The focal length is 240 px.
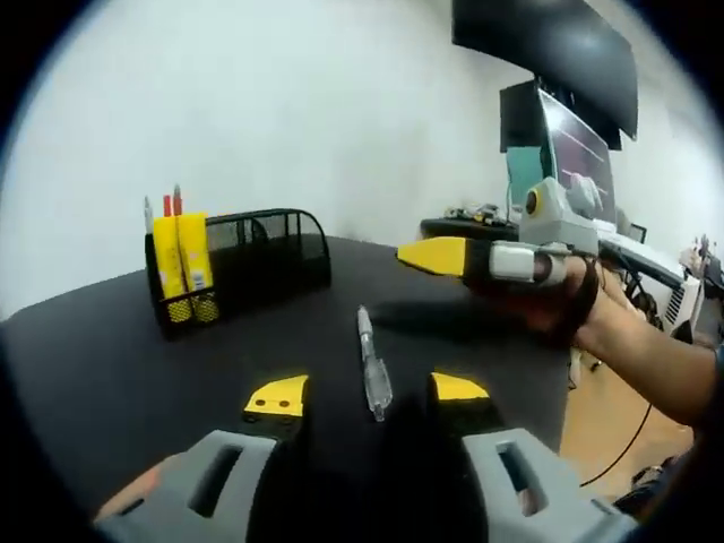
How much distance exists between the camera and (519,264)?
13.5 cm

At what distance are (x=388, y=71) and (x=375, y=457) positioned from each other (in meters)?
1.177

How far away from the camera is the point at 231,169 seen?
51.2cm

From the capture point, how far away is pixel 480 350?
17.3 cm

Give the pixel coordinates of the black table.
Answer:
(91, 351)

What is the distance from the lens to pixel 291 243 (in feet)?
1.032

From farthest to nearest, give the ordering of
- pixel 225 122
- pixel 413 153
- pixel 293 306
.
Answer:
pixel 413 153, pixel 225 122, pixel 293 306

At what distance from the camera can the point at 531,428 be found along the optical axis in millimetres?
90

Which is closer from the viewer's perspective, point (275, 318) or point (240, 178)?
point (275, 318)

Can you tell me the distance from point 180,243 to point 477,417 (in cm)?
26.2

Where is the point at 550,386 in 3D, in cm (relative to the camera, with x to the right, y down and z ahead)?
(13.1, 8.0, 11.8)

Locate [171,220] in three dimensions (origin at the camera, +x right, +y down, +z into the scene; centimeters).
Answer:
(-19.5, -5.3, 17.6)

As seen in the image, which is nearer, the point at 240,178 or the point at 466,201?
the point at 240,178

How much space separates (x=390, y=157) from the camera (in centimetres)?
91.4

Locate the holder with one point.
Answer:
(243, 263)

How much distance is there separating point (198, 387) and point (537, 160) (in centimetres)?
101.5

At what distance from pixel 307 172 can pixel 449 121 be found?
99.3 centimetres

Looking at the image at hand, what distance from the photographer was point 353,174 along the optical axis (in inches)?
31.82

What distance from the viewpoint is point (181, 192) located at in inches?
16.93
